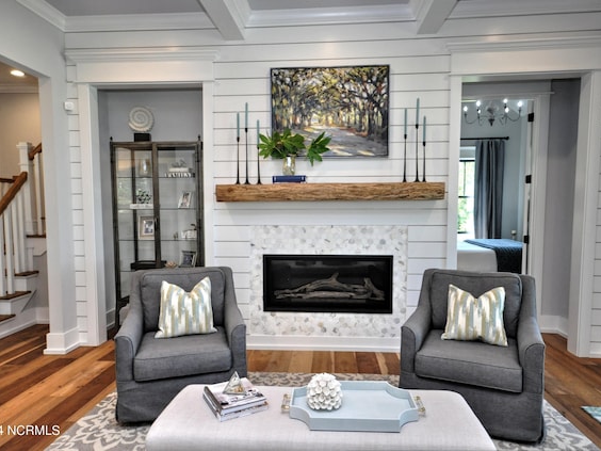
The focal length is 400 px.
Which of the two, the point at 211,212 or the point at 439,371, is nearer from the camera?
the point at 439,371

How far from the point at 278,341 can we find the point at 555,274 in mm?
2902

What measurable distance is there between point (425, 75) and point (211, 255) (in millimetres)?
2529

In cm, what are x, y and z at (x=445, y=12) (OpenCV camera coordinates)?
(111, -163, 302)

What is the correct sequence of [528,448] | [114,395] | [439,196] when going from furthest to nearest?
[439,196] > [114,395] > [528,448]

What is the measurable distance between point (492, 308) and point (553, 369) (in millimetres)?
1274

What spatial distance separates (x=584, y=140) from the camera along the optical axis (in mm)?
3373

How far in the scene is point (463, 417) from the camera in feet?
5.66

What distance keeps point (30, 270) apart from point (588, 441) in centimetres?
525

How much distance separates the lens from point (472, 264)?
16.8ft

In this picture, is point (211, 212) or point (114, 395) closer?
point (114, 395)

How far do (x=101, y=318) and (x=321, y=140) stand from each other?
2.71 meters

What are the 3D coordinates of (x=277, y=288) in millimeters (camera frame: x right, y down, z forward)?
(-216, 596, 3769)

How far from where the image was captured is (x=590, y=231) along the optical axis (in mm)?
3368

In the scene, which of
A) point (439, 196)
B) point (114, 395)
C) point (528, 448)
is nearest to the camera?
point (528, 448)

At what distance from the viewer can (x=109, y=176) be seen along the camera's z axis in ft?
13.9

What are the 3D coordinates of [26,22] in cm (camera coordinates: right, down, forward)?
(-224, -165, 327)

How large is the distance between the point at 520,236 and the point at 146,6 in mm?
6955

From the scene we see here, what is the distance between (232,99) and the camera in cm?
366

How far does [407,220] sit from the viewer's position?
11.7ft

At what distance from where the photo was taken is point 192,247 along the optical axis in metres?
4.08

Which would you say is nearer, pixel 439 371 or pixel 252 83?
pixel 439 371

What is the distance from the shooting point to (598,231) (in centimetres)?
338
